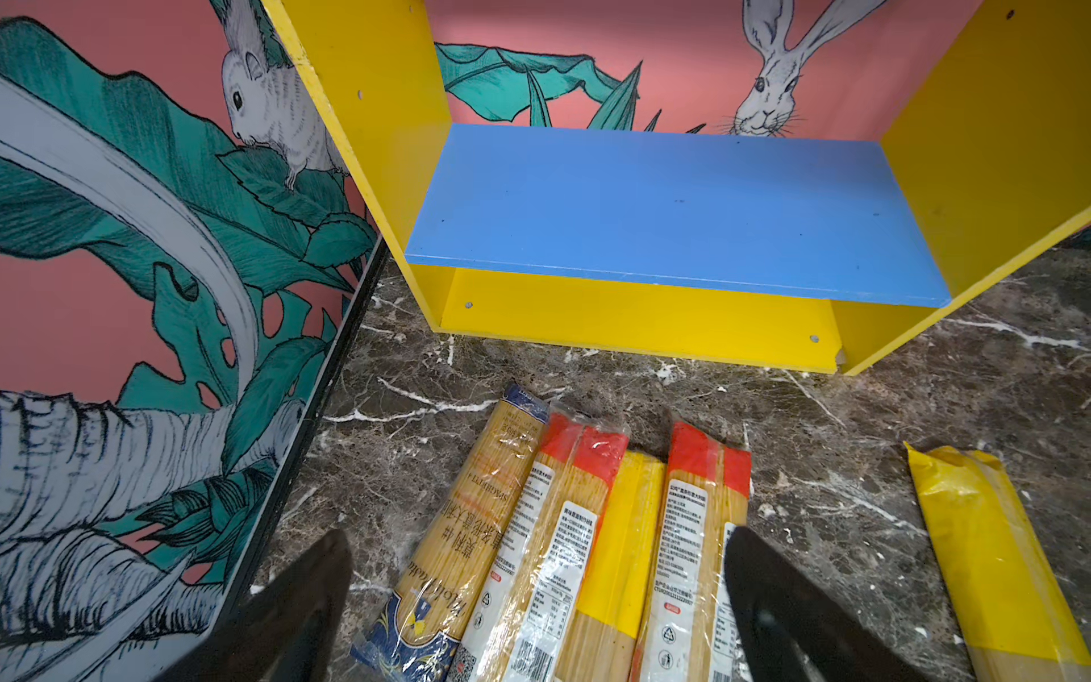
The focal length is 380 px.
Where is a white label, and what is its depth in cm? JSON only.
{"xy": [540, 640], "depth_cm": 30.5}
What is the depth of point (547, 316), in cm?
49.3
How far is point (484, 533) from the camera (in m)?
0.354
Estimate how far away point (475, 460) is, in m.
0.389
